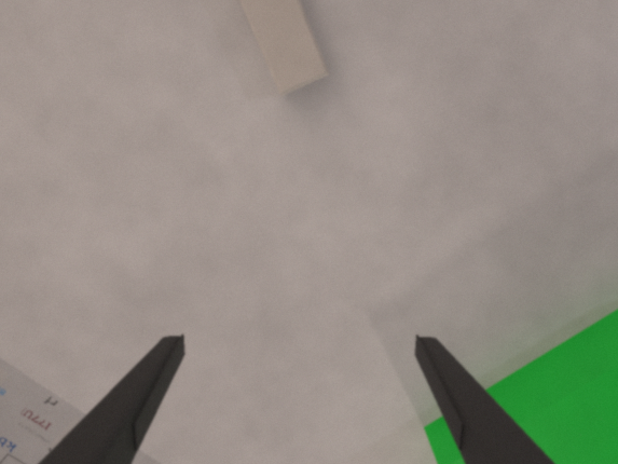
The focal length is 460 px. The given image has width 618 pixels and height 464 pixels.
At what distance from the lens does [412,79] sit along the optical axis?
22.7cm

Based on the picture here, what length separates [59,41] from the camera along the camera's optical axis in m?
0.220

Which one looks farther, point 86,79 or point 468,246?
point 468,246

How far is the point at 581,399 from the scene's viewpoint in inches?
9.37

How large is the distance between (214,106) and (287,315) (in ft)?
0.390

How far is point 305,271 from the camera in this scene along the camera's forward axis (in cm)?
25.3

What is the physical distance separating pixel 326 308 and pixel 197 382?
0.291 feet

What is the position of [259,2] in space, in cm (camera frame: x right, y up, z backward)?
(-2.2, 10.1, -20.5)

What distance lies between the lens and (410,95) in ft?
0.752

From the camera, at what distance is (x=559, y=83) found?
0.751 feet

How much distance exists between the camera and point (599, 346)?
0.249 metres

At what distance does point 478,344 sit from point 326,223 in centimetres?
11.6

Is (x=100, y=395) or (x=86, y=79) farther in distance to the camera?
(x=100, y=395)

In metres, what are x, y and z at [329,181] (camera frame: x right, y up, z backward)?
(0.011, 0.026, -0.240)

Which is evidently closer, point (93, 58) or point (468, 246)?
point (93, 58)

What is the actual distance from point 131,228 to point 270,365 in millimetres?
110

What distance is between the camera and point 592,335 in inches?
10.18
